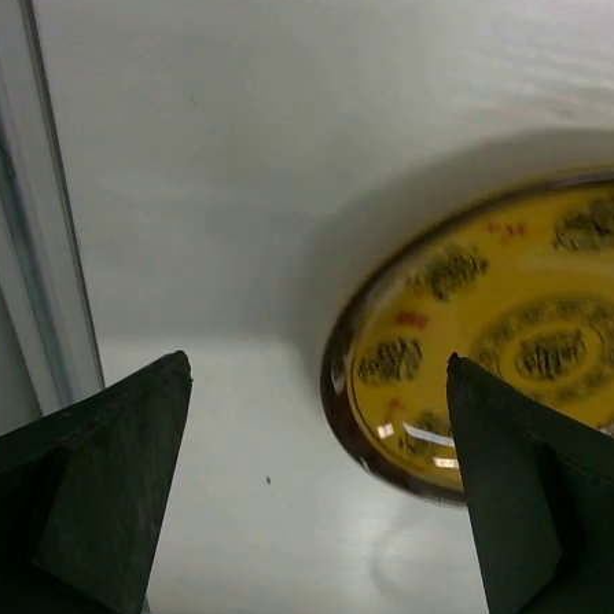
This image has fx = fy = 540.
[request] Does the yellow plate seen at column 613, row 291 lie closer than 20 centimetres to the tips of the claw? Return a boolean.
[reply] true
